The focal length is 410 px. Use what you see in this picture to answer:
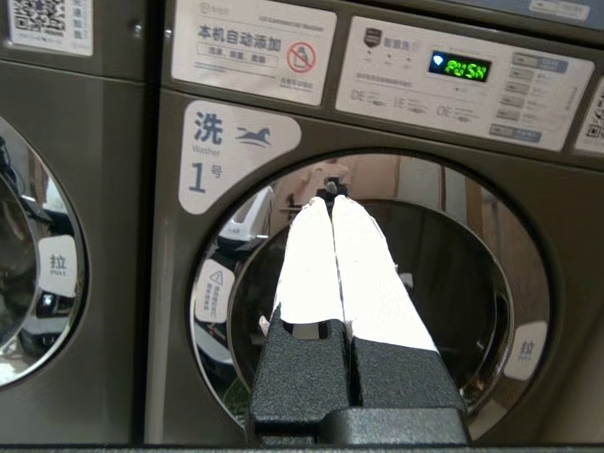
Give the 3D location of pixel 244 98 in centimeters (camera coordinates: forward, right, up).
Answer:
(50.3, -7.0, 15.6)

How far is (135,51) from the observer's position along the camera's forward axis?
53.5 cm

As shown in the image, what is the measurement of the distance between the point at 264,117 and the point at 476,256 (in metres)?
0.34

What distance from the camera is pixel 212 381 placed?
25.71 inches

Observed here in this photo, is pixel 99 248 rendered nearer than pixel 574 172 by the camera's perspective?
No

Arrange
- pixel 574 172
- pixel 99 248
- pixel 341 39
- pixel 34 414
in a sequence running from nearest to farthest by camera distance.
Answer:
1. pixel 341 39
2. pixel 574 172
3. pixel 99 248
4. pixel 34 414

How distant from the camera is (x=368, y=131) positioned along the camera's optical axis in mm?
503

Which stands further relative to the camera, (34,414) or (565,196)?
(34,414)

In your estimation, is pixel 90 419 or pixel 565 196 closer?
pixel 565 196

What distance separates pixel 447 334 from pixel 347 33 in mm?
449

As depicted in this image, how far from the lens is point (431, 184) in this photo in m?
0.53

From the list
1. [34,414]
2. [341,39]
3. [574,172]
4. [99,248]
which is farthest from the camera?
[34,414]

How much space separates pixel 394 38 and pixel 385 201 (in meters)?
0.20

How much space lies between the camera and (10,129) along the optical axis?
54.7 centimetres

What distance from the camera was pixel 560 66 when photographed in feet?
1.54

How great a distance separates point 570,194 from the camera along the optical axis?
532mm

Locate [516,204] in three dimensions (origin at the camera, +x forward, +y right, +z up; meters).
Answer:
(0.539, 0.281, 0.029)

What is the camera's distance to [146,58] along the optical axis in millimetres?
546

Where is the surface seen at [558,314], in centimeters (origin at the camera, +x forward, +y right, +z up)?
(60.4, 37.7, -13.0)

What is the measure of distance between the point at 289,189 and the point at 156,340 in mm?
347

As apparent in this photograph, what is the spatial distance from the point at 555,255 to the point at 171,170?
0.54 m

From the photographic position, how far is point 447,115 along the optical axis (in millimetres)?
490

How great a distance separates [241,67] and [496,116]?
1.012 ft
